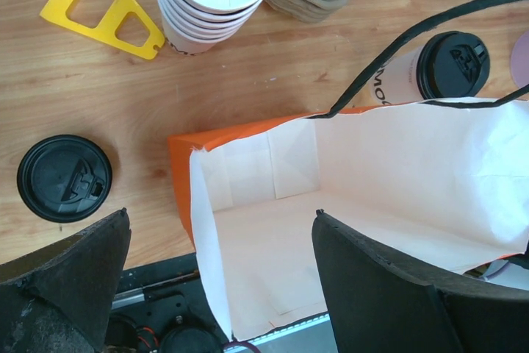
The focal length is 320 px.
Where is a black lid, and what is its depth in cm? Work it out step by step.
Position in the image: (65, 169)
Edge pixels: (31, 210), (96, 145)
Size in pixels = sqrt((96 - 31)**2 + (210 - 145)**2) = 92 px
True size ~ 9.5 cm
Depth = focal length * true size / size in pixels = 320 * 9.5 / 92 = 33.0 cm
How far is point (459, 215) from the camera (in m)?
0.244
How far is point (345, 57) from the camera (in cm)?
45.6
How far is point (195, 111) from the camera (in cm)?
41.4
